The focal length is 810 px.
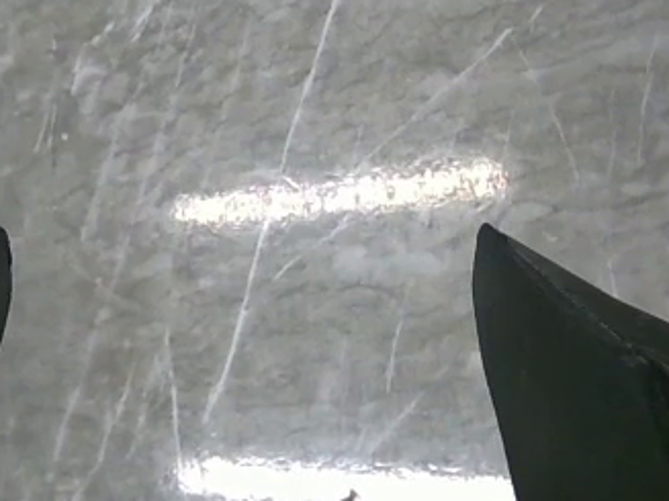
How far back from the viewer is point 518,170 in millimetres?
329

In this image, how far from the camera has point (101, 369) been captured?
41.6 cm

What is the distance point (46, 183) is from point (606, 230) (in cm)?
29.3

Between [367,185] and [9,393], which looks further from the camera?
[9,393]

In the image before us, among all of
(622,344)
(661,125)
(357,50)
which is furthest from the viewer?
(357,50)

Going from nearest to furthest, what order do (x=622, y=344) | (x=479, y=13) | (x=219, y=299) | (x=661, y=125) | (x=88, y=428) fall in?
(x=622, y=344) → (x=661, y=125) → (x=479, y=13) → (x=219, y=299) → (x=88, y=428)

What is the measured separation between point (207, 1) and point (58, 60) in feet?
0.340

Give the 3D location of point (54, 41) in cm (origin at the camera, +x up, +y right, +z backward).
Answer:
(11.9, -16.1, -44.0)

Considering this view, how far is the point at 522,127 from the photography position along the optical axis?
12.94 inches

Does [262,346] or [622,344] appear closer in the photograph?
[622,344]

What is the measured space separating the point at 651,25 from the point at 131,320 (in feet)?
0.897

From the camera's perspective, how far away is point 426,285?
34.4 centimetres

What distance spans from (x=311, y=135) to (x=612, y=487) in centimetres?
28.7

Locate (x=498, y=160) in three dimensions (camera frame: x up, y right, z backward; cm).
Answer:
(3.7, 6.6, -33.2)

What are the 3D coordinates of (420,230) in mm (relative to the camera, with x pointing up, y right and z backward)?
(9, 36, -346)

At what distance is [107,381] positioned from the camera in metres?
0.413

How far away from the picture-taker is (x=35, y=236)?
439 millimetres

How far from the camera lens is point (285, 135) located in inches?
14.74

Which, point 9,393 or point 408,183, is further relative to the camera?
point 9,393

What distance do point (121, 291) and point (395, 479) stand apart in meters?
0.165

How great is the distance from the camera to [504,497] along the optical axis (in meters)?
0.329

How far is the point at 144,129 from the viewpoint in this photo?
410 millimetres

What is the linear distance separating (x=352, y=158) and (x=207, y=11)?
11.4 cm
